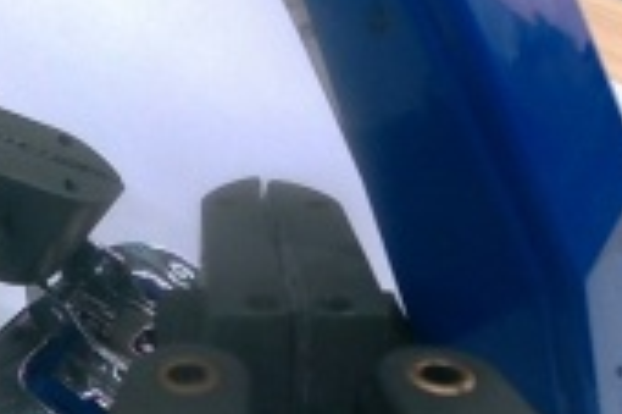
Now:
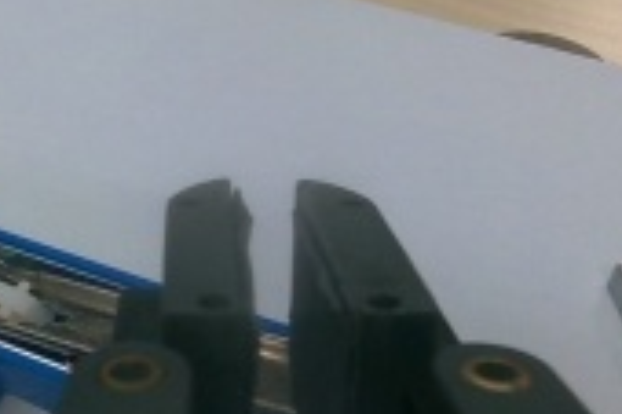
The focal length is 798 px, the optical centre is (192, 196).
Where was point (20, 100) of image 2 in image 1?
hidden
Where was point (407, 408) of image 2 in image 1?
on the gripper
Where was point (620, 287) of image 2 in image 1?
out of view
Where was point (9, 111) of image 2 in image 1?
hidden
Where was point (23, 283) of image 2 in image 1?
out of view
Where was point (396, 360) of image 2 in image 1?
on the gripper
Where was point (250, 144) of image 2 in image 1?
out of view
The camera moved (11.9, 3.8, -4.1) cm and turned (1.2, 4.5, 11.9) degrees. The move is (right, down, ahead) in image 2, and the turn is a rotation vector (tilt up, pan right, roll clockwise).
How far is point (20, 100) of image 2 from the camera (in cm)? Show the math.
Match in image 1: hidden, so can't triangulate
Depth by eye ≈ 23.7 cm
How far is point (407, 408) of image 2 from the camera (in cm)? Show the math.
Match in image 1: it moves with the camera, so can't triangulate
Depth by eye ≈ 7.4 cm
